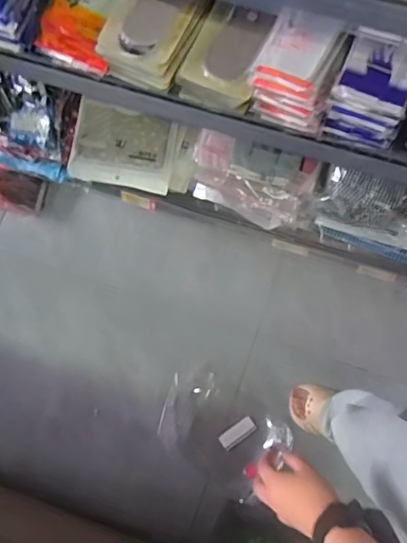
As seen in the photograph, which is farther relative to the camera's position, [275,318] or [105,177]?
[275,318]

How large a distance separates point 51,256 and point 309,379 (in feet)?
2.576

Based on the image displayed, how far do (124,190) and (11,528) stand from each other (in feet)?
2.491

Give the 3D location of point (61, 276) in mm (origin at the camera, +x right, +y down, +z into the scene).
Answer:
(-386, 18, 1473)

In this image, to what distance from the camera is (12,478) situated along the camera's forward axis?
127.5 centimetres

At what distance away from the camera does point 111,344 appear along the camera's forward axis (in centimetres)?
142.5

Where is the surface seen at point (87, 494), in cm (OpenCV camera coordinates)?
(-27.7, 54.5, 126.4)

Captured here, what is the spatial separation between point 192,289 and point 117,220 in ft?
0.919

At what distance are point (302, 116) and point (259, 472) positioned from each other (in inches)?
20.06

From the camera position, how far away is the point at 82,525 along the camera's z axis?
1163mm

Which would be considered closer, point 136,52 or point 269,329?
point 136,52

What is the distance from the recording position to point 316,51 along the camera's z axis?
70.9cm

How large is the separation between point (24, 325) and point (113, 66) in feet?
2.767

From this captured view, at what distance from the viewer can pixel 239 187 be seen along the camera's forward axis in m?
1.111

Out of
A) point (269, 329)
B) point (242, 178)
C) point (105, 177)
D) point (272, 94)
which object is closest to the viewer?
point (272, 94)

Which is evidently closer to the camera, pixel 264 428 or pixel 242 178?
pixel 242 178

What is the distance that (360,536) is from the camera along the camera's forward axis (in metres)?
0.438

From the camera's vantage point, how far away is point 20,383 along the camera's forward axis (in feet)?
4.562

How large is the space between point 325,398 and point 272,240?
1.397 feet

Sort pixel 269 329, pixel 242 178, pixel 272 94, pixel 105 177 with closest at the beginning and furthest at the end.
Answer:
pixel 272 94 < pixel 242 178 < pixel 105 177 < pixel 269 329

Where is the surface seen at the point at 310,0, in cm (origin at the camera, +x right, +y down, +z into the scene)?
(12.5, -31.0, 59.1)

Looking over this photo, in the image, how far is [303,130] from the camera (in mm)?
790

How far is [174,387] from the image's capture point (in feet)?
4.463
